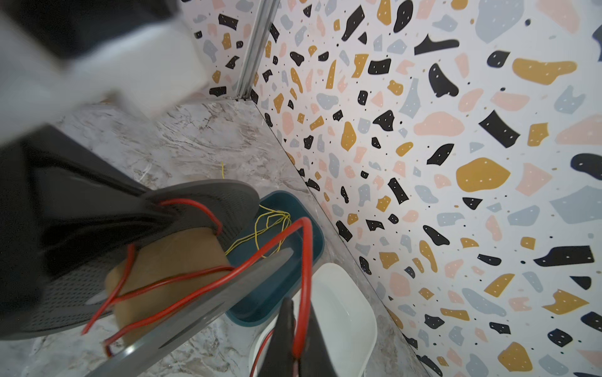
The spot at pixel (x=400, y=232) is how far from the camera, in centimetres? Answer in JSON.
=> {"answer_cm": 47.5}
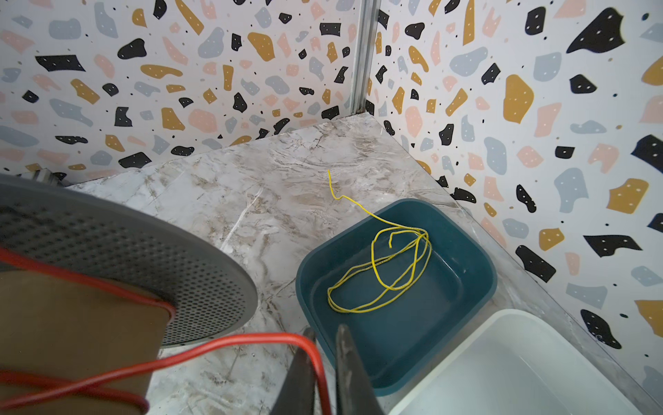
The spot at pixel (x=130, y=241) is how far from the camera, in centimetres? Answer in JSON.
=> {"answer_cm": 9.9}
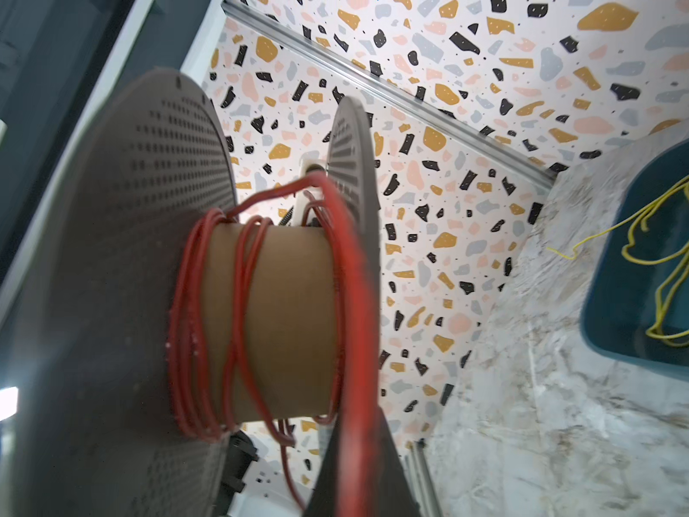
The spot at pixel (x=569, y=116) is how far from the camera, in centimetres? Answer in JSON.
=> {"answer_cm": 52.5}
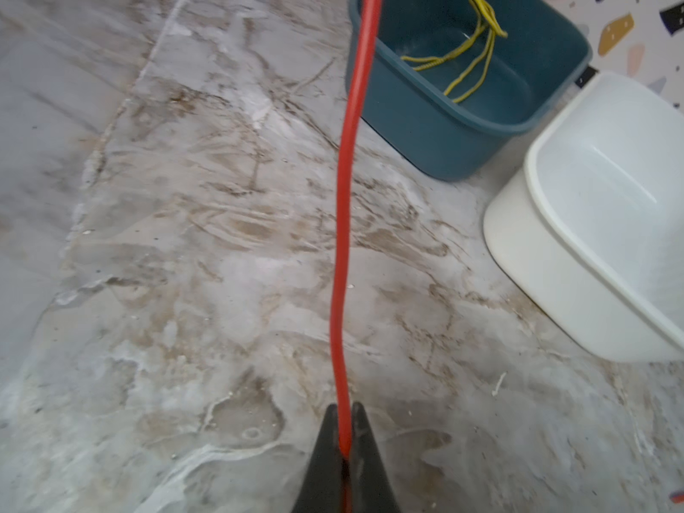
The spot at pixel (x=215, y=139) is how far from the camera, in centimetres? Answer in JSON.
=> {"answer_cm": 21.0}
